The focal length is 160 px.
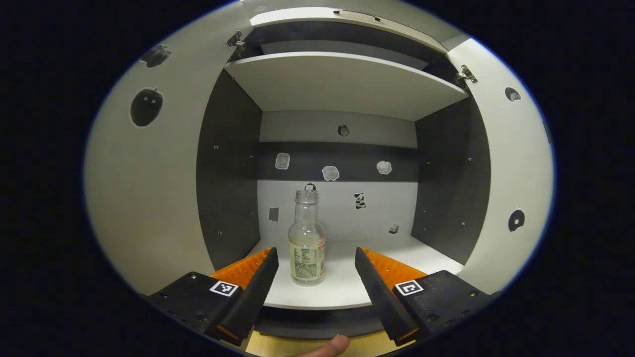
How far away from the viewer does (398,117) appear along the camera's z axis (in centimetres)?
41.5

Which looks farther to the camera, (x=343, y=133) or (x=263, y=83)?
(x=343, y=133)

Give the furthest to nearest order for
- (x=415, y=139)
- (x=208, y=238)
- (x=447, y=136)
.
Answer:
(x=415, y=139), (x=447, y=136), (x=208, y=238)

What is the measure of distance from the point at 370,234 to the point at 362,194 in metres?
0.14

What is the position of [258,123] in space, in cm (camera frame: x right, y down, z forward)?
(-16.4, -18.3, 39.5)

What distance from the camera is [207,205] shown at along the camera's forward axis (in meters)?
0.19

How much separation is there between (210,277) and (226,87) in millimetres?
299

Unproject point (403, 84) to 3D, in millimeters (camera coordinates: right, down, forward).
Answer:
(174, -222, 228)

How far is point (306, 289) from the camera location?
0.725 feet

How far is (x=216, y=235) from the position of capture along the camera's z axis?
0.665ft

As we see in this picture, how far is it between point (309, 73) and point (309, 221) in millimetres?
299

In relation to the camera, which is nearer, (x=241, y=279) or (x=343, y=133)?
(x=241, y=279)

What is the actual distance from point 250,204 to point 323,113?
1.137 feet

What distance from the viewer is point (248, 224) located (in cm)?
34.7

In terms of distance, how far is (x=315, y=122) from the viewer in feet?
1.38

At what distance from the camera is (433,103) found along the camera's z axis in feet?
0.88

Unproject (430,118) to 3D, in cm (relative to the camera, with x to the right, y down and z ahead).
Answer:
(32.7, -20.6, 33.4)

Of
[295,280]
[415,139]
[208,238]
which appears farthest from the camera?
[415,139]

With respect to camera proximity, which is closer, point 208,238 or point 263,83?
point 208,238

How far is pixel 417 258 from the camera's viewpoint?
0.965 feet

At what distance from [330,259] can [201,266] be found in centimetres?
28.9

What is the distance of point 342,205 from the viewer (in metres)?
0.43

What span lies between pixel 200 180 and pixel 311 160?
29.3cm
